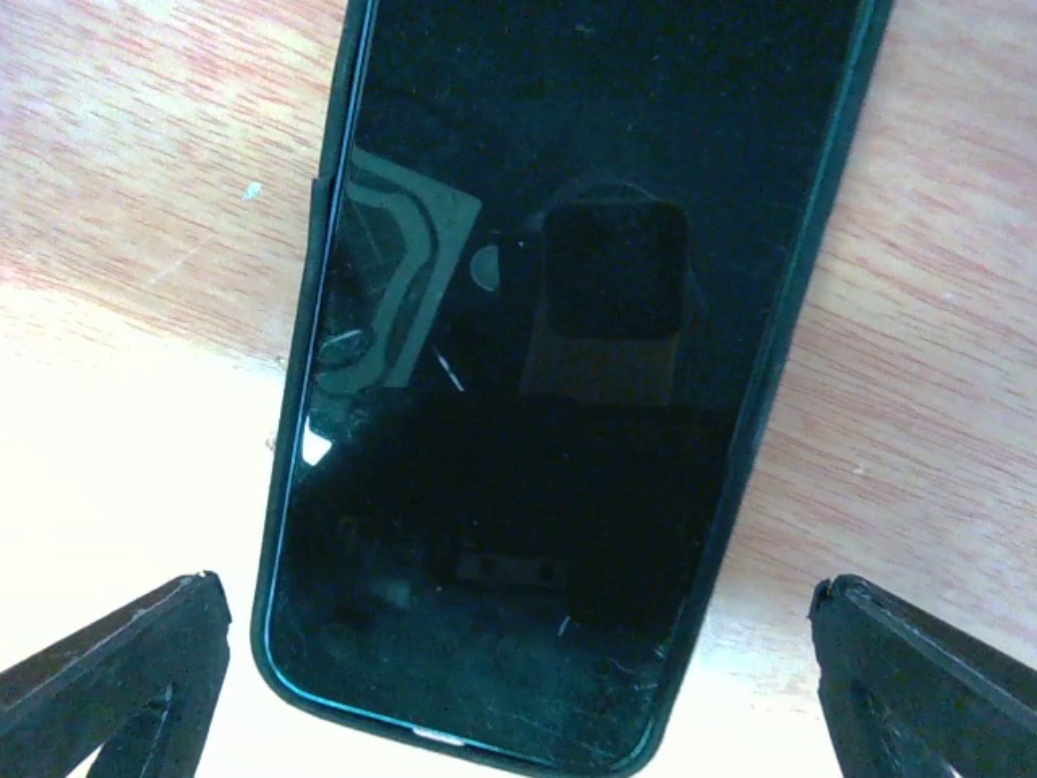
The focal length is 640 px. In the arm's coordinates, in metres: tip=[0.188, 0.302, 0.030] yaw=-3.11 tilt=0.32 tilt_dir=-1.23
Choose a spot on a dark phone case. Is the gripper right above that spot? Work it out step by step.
Dark phone case: at (804, 258)
Going straight down, the gripper lands at: (524, 578)
Gap right in the picture ≈ 0.042 m
Gap up in the picture ≈ 0.052 m
Picture right, in the arm's axes = (cos(yaw), sin(yaw)) = (cos(-3.11), sin(-3.11)) = (-1.000, -0.032)
Picture up, in the arm's axes = (-sin(yaw), cos(yaw)) = (0.032, -1.000)
Move = gap right × picture right + gap up × picture up = 0.042 × (-1.000, -0.032) + 0.052 × (0.032, -1.000) = (-0.040, -0.053) m
New position = tip + move = (0.188, 0.302) + (-0.040, -0.053) = (0.148, 0.249) m
Length of the move = √((-0.040)² + (-0.053)²) = 0.066 m
Lined up (within 0.02 m)? 0.066 ≥ 0.02, so no
